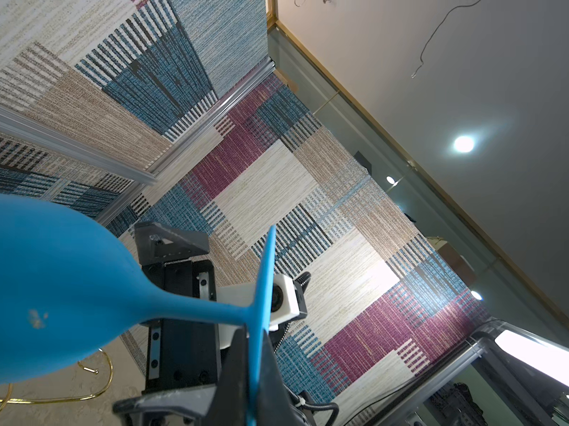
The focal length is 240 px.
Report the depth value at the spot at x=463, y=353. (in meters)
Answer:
Depth: 0.747 m.
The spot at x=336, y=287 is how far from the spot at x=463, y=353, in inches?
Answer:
Roughly 14.3 in.
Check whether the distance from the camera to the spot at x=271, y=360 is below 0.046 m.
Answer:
No.
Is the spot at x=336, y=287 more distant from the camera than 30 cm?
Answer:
Yes.
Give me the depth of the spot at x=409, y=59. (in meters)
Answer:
1.823 m from the camera.
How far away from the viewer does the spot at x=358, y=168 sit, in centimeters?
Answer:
The depth is 79.2 cm.
